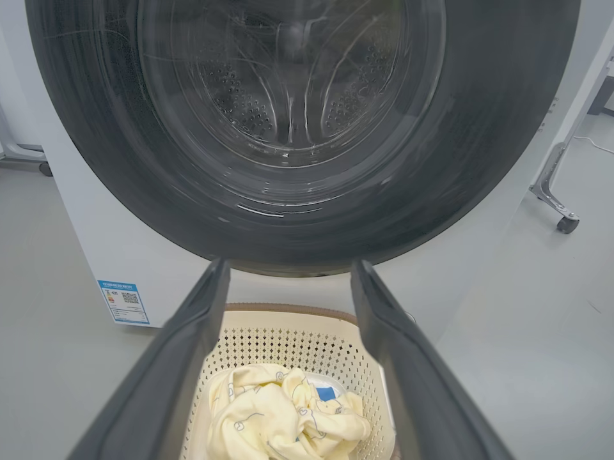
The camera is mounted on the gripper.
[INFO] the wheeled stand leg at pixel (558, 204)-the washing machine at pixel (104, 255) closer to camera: the washing machine
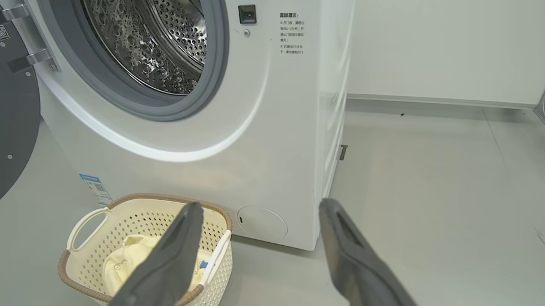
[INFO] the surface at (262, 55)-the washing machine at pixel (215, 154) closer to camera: the surface at (262, 55)
